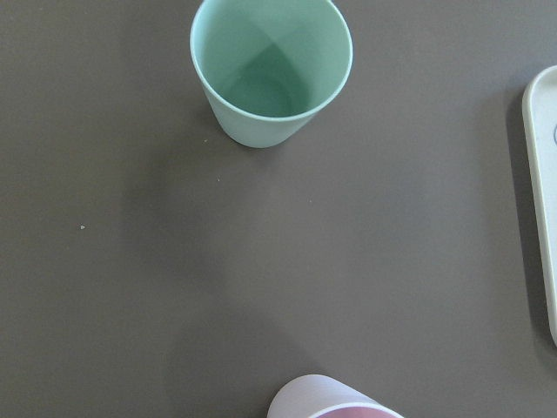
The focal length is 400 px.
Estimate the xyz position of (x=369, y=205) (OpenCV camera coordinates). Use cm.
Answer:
(6.1, -0.4, 27.5)

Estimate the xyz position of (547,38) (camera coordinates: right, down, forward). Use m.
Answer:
(0.209, -0.134, 0.312)

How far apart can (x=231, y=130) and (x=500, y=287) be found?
21.2 centimetres

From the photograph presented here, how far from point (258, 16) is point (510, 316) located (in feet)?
0.836

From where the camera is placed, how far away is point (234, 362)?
0.249m

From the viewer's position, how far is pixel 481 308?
0.908 feet

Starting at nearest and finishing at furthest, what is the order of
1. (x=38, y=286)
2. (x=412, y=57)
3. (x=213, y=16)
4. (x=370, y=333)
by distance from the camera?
(x=213, y=16)
(x=38, y=286)
(x=370, y=333)
(x=412, y=57)

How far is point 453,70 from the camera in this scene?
29.7 cm

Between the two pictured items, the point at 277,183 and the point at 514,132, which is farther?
the point at 514,132

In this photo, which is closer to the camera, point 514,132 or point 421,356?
point 421,356

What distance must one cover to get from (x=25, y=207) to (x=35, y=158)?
3.0 cm

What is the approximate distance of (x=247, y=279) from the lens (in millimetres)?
257

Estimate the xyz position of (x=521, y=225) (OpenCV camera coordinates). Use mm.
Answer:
(174, 10, 289)

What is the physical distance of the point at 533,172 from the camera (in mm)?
292

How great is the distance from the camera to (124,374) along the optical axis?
24.0cm

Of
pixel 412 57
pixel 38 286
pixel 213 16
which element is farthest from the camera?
pixel 412 57

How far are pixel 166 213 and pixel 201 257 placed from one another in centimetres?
3.5

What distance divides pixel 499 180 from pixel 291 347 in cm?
18.9

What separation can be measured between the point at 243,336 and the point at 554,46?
1.049 feet

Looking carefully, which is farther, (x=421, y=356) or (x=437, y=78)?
(x=437, y=78)

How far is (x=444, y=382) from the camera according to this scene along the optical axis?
267 mm

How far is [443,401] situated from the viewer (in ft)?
0.869

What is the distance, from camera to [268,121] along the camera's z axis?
0.187 meters
